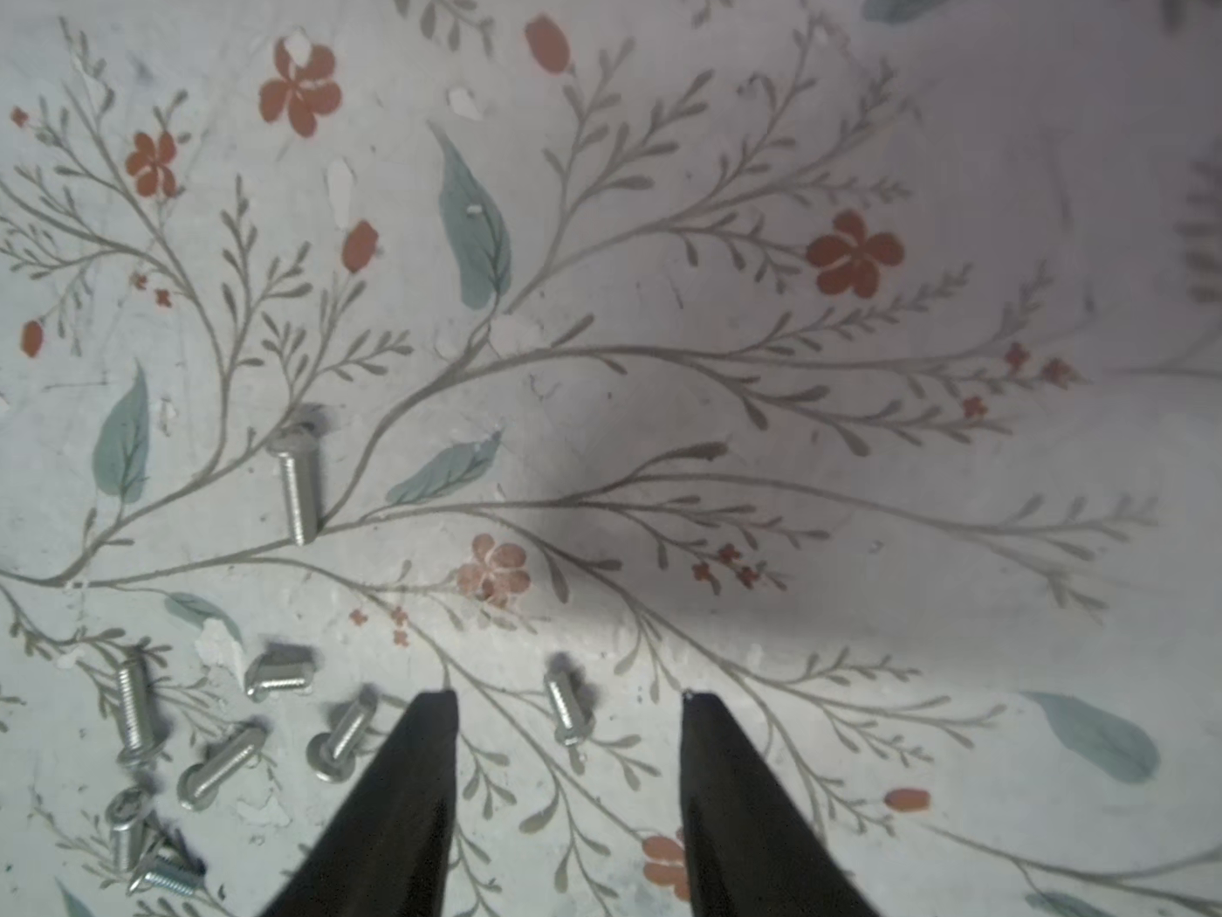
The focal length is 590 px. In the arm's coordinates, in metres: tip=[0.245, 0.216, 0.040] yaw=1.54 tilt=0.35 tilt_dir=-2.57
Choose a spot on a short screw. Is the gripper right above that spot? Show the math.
Short screw: at (563, 695)
Spot straight below the gripper: (595, 630)
Gap right in the picture ≈ -0.006 m
Gap up in the picture ≈ -0.012 m
Picture right, in the arm's axes = (cos(yaw), sin(yaw)) = (cos(1.54), sin(1.54)) = (0.031, 1.000)
Picture up, in the arm's axes = (-sin(yaw), cos(yaw)) = (-1.000, 0.031)
Move = gap right × picture right + gap up × picture up = -0.006 × (0.031, 1.000) + (-0.012) × (-1.000, 0.031) = (0.012, -0.006) m
New position = tip + move = (0.245, 0.216) + (0.012, -0.006) = (0.257, 0.210) m
Length of the move = √(0.012² + (-0.006)²) = 0.013 m
Lined up (within 0.02 m)? 0.013 < 0.02, so yes
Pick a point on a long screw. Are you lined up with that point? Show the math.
Long screw: at (138, 731)
Spot straight below the gripper: (595, 630)
Gap right in the picture ≈ -0.111 m
Gap up in the picture ≈ -0.035 m
Picture right, in the arm's axes = (cos(yaw), sin(yaw)) = (cos(1.54), sin(1.54)) = (0.031, 1.000)
Picture up, in the arm's axes = (-sin(yaw), cos(yaw)) = (-1.000, 0.031)
Move = gap right × picture right + gap up × picture up = -0.111 × (0.031, 1.000) + (-0.035) × (-1.000, 0.031) = (0.032, -0.112) m
New position = tip + move = (0.245, 0.216) + (0.032, -0.112) = (0.277, 0.104) m
Length of the move = √(0.032² + (-0.112)²) = 0.116 m
Lined up (within 0.02 m)? 0.116 ≥ 0.02, so no
